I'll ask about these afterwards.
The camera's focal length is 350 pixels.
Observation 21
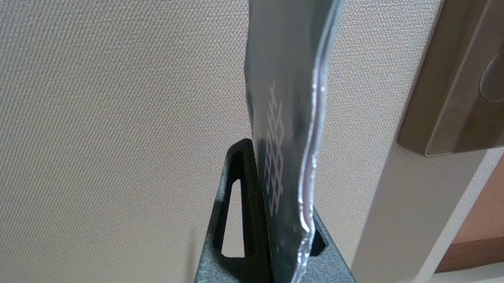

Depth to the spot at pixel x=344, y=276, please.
3 inches

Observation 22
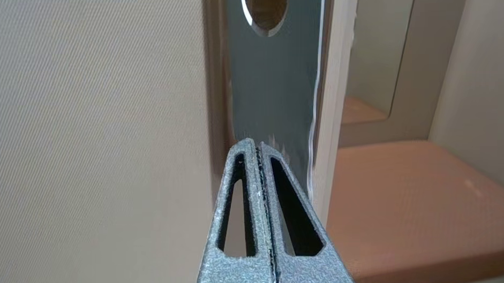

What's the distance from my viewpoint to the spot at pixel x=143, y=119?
9 inches

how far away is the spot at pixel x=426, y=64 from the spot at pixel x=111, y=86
37 inches

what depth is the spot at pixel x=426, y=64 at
38 inches

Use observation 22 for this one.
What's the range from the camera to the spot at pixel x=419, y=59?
38 inches

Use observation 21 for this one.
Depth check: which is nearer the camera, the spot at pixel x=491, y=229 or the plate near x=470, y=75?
The plate near x=470, y=75

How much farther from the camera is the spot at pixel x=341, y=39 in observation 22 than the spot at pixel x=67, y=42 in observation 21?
4 inches

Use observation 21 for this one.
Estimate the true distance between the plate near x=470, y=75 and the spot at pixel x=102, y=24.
7 inches

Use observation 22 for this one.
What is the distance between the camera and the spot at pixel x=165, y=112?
9 inches

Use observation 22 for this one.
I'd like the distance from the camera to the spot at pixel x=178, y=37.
8 inches

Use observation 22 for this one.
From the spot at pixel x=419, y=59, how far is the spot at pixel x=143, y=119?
36 inches

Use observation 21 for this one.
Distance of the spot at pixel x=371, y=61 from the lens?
7 inches

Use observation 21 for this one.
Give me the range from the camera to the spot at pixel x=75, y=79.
6 inches

